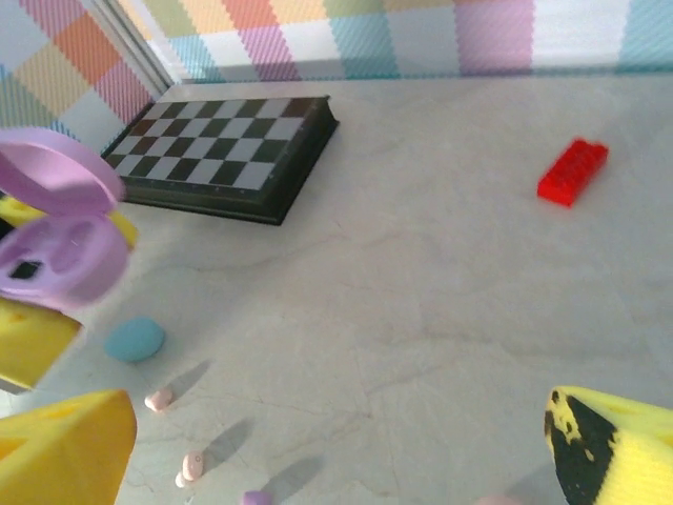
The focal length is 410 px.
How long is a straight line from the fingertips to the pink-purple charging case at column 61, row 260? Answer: about 4.7 in
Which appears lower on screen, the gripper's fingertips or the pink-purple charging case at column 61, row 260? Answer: the gripper's fingertips
